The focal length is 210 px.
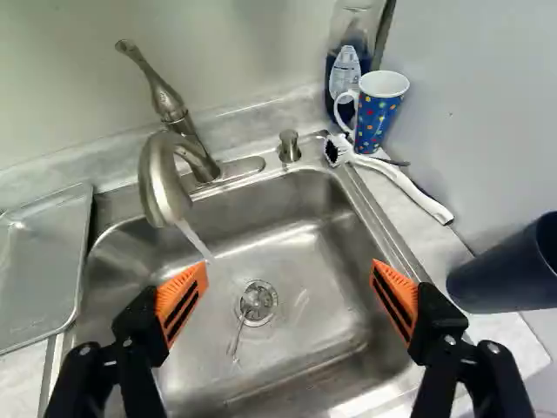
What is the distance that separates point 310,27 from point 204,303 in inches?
26.15

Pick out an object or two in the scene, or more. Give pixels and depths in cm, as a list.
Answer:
- white-handled brush [396, 174]: 41.6 cm
- soap bottle [348, 70]: 39.8 cm
- sink basin [305, 218]: 59.6 cm
- blue dotted mug [375, 112]: 38.4 cm
- faucet [160, 183]: 21.9 cm

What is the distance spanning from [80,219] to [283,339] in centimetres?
52.0

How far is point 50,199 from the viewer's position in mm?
457

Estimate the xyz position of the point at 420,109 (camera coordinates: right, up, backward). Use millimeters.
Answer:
(242, 195, -369)

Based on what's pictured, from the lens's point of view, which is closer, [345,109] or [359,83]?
[359,83]

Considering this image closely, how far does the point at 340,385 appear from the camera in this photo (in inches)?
12.53

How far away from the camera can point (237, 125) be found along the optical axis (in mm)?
483

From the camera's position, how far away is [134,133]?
437 mm

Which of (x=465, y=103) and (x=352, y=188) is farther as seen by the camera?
(x=352, y=188)

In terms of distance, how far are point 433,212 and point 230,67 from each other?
48.0 centimetres

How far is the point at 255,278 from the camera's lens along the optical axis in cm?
56.4

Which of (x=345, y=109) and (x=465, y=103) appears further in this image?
(x=345, y=109)

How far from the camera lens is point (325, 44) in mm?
427

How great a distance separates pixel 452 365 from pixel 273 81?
0.528m

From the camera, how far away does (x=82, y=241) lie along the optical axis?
15.36 inches

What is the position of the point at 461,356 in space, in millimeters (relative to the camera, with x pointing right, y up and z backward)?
(84, -67, -96)

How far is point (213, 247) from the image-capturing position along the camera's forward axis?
22.73 inches
